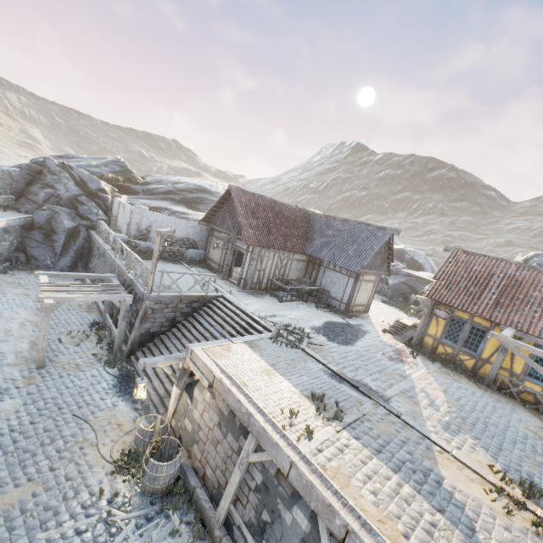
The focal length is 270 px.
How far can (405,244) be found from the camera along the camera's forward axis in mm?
66312

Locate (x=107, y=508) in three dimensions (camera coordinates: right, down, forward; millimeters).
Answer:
(-4169, 6022, 6895)

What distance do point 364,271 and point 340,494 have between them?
13700mm

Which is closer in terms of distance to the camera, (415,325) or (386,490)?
(386,490)

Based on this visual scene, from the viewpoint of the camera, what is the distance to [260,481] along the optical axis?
6434 millimetres

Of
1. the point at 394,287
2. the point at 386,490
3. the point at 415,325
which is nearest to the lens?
the point at 386,490

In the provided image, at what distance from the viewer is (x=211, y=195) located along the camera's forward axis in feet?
111

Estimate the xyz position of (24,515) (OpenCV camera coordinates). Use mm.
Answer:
(-5779, 5699, 6344)

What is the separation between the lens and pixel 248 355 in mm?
9547

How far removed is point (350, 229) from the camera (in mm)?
19047

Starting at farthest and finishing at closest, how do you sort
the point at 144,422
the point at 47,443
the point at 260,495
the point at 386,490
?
the point at 144,422 > the point at 47,443 > the point at 260,495 > the point at 386,490

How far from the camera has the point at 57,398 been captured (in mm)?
9672

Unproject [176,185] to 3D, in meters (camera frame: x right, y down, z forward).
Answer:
(-11.43, -10.31, 32.50)

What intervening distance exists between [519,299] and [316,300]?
34.3ft

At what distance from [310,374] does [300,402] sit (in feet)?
5.59

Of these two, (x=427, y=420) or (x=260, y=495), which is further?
(x=427, y=420)

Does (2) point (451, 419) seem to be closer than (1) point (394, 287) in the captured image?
Yes

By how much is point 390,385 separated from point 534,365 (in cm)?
482

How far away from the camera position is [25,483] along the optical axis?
6961mm

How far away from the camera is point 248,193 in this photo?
18031mm

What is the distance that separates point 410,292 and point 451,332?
1395 cm

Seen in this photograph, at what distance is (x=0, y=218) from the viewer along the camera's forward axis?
696 inches

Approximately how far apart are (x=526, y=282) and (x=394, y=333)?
6.60 meters
